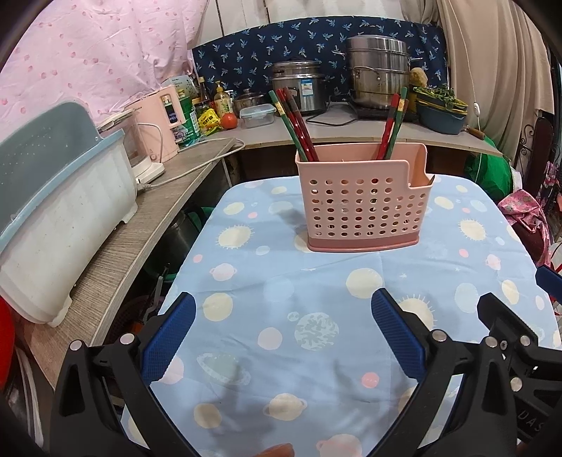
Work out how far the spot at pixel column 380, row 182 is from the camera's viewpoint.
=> 24.0cm.
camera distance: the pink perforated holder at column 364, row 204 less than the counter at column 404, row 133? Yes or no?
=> Yes.
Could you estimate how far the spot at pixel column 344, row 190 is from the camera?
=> 26.1cm.
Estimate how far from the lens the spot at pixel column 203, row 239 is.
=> 40.4cm.
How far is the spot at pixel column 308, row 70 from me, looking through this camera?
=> 74.3cm.
